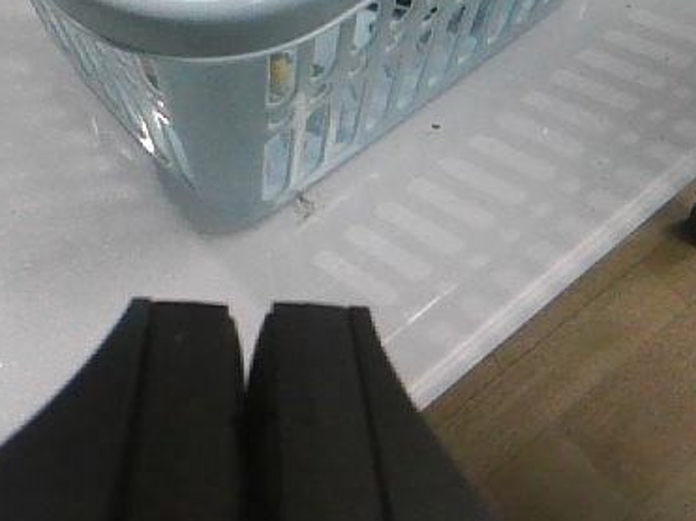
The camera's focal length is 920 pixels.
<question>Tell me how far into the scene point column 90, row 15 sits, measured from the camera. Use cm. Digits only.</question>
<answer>24.3</answer>
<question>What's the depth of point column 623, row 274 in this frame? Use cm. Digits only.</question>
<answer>124.0</answer>
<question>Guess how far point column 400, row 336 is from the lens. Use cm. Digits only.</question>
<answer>39.7</answer>
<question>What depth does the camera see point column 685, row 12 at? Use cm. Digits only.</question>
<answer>48.0</answer>
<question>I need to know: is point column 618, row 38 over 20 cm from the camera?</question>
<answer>yes</answer>
